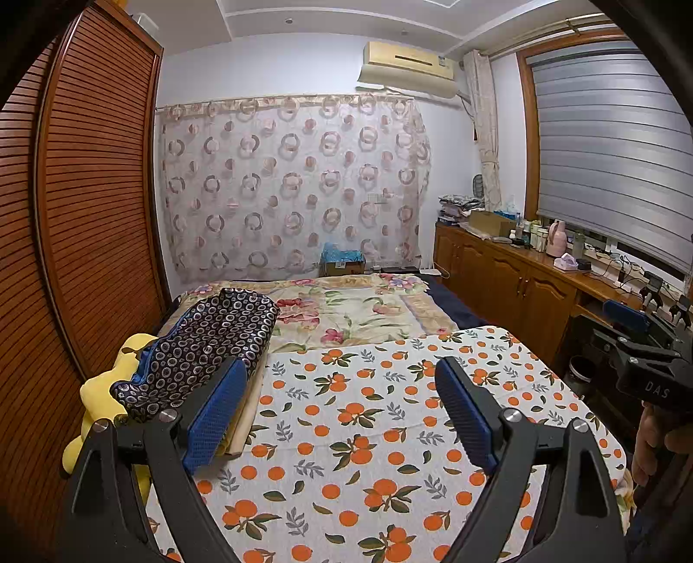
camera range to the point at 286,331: 100.3 centimetres.
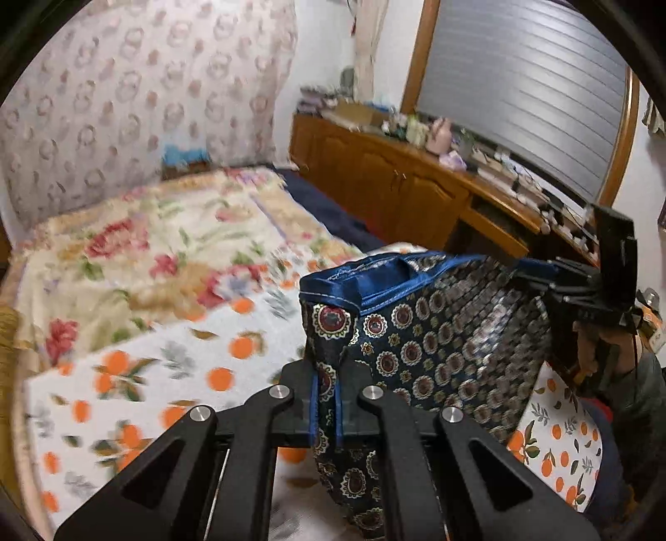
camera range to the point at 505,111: 95.4 centimetres.
